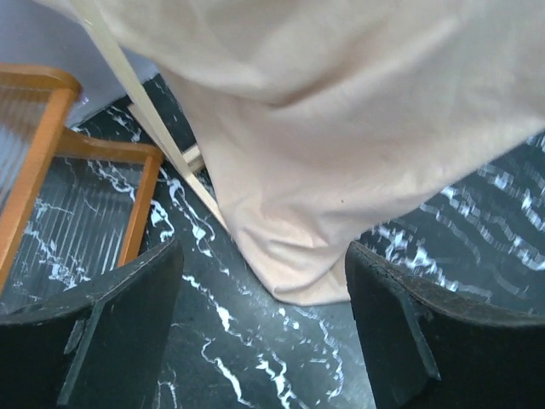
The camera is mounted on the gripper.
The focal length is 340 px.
1. How far off is the surface at 129,332 from whoever took this picture? Use mm. A rough figure will do.
The camera is separated from the surface at 129,332 by 92 mm.
2. Estimate how far from the lens the surface at 33,59 is. Use mm. A rough figure will do.
The depth of the surface at 33,59 is 415 mm.
3. Estimate how far the surface at 129,332 lies from the surface at 34,54 in the physical scene. Use mm. A rough figure will do.
Taking depth into account, the surface at 34,54 and the surface at 129,332 are 465 mm apart.
4. Can you estimate how far the surface at 103,93 is from the surface at 252,356? Use mm. A rough figure will do.
In the real scene, the surface at 252,356 and the surface at 103,93 are separated by 433 mm, point to point.
5. How far is the surface at 103,93 from where the picture was taken? Use mm. A rough figure will do.
The depth of the surface at 103,93 is 505 mm.
6. How distant is the surface at 145,244 from the surface at 33,59? Use mm. A rough figure will do.
Going straight from the surface at 33,59 to the surface at 145,244 covers 272 mm.
